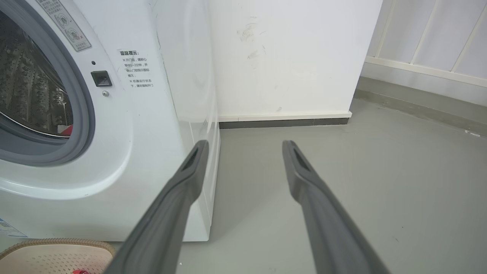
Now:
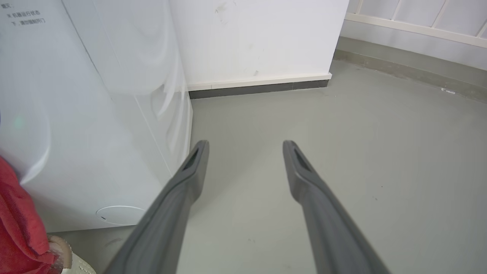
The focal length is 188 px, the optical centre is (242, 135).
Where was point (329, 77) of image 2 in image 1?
[349, 115]
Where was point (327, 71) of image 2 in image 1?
[347, 109]
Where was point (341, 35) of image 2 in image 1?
[362, 75]
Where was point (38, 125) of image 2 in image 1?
[118, 149]
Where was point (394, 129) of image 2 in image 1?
[415, 170]
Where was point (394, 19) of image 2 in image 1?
[413, 63]
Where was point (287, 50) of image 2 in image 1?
[309, 90]
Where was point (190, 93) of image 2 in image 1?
[220, 123]
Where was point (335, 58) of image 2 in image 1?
[356, 97]
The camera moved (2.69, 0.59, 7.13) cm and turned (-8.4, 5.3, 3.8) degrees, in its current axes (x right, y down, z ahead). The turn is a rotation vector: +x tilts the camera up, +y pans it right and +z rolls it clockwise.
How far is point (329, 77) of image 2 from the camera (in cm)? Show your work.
Same point in image 1: (349, 115)
Lens distortion: small
With the camera's turn undone = (349, 115) rotated by (8.4, -5.3, -3.8) degrees = (327, 82)
Shift in y = 82 - 77 = 5 px, too small to triangulate
Estimated depth: about 91.1 cm
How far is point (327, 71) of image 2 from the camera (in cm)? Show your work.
Same point in image 1: (347, 109)
Lens distortion: small
With the camera's turn undone = (347, 109) rotated by (8.4, -5.3, -3.8) degrees = (325, 76)
Shift in y = 76 - 71 = 5 px, too small to triangulate
Estimated depth: about 89.2 cm
